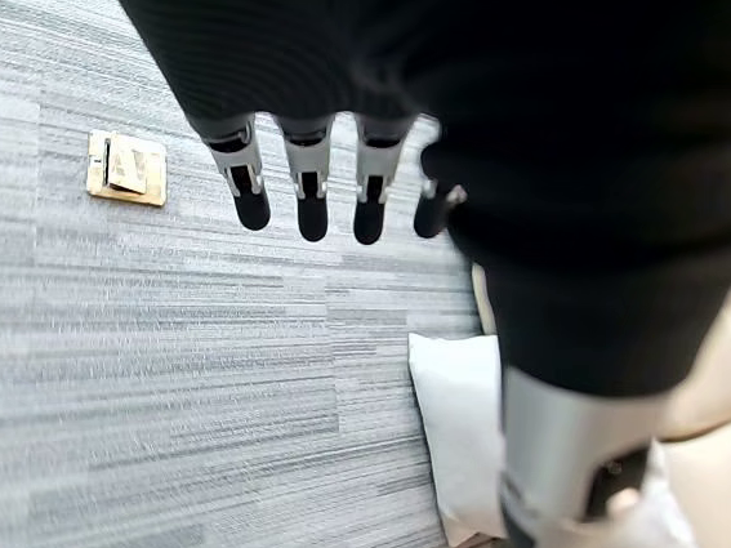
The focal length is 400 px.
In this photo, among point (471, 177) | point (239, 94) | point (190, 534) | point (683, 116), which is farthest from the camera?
point (190, 534)

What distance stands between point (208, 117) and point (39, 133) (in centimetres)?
66.4

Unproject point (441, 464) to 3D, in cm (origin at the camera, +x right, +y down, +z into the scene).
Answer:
(15.3, 38.5, 78.8)

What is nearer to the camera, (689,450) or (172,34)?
(172,34)

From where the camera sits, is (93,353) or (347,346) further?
(347,346)

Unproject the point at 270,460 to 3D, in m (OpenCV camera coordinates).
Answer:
(-0.153, 0.302, 0.637)

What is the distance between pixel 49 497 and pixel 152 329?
0.236m

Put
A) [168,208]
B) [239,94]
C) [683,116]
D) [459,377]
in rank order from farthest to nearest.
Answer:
1. [459,377]
2. [168,208]
3. [239,94]
4. [683,116]

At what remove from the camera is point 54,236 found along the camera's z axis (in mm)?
569

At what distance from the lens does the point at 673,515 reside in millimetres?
544

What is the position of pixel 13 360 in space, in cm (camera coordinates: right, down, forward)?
(-44.2, 10.9, 51.2)

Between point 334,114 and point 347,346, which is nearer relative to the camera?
point 334,114

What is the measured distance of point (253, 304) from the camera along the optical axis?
692 millimetres

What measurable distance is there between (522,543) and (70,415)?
0.619 metres

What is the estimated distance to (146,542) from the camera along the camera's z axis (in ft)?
1.730

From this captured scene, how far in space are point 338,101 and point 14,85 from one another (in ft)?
2.406

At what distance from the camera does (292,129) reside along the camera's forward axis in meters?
0.107

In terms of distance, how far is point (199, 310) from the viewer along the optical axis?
0.644 metres

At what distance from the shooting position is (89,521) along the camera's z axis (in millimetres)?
504

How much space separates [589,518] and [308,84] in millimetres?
99

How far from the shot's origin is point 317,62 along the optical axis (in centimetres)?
7.5

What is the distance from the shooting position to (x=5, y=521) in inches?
18.33

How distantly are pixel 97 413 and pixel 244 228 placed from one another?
35.2 cm
